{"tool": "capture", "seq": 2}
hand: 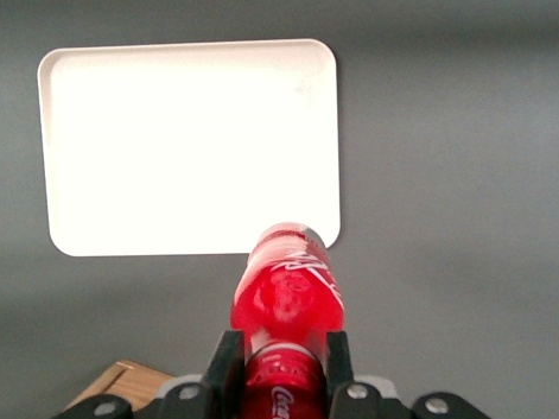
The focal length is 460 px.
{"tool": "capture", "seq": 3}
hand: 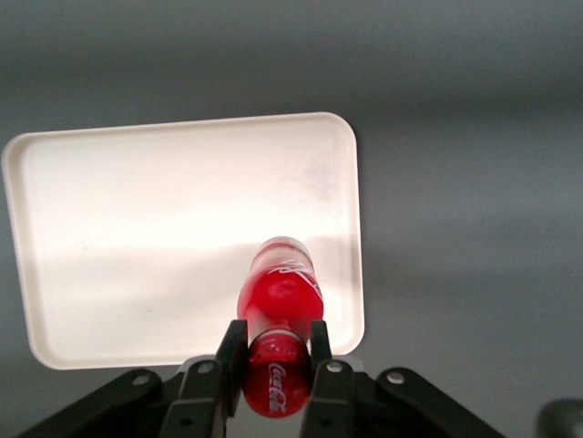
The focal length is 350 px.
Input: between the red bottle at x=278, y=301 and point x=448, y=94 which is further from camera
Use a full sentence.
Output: As for the red bottle at x=278, y=301 and point x=448, y=94, the farther away is point x=448, y=94.
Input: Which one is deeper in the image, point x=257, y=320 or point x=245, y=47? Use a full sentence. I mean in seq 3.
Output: Of point x=245, y=47 and point x=257, y=320, the one farther from the camera is point x=245, y=47.
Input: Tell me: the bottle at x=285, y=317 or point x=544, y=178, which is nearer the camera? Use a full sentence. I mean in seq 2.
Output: Of the bottle at x=285, y=317 and point x=544, y=178, the one in front from the camera's view is the bottle at x=285, y=317.
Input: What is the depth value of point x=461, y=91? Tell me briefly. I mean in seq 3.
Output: The distance between the lens and point x=461, y=91 is 369 mm.
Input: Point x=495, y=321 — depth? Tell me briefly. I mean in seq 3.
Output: Point x=495, y=321 appears at a camera distance of 396 mm.
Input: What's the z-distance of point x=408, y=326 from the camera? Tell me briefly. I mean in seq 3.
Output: The image puts point x=408, y=326 at a depth of 396 mm.
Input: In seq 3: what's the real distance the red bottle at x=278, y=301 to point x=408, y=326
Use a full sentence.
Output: The Euclidean distance from the red bottle at x=278, y=301 to point x=408, y=326 measures 269 mm.
